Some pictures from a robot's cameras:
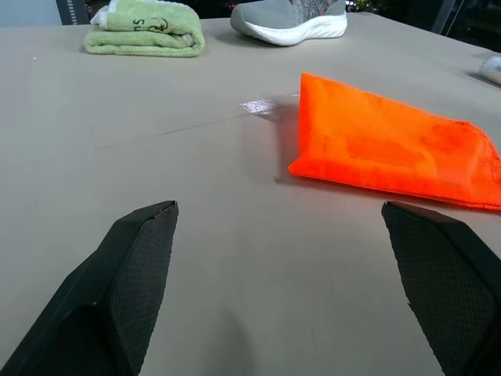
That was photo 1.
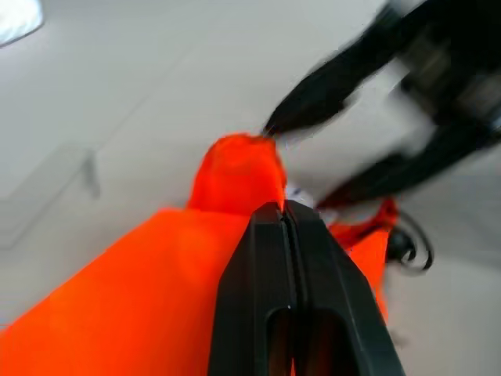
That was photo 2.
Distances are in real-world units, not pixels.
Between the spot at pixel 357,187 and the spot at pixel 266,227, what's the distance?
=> 7.3 centimeters
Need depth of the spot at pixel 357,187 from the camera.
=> 13.4 centimeters
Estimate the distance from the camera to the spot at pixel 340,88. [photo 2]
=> 14.8 centimeters
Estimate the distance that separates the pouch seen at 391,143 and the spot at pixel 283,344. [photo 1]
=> 18.5 centimeters
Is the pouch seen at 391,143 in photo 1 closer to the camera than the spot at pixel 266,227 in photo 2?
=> no
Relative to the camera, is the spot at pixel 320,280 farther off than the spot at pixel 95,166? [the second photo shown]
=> no
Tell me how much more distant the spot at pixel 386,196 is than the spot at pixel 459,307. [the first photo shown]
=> 15.2 centimeters
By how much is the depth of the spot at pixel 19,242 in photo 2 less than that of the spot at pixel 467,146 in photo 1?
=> 8.3 centimeters
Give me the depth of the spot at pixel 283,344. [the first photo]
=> 13.2 centimeters
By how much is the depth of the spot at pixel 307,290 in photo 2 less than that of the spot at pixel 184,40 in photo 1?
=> 36.4 centimeters
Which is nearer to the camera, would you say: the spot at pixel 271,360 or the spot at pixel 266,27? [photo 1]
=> the spot at pixel 271,360
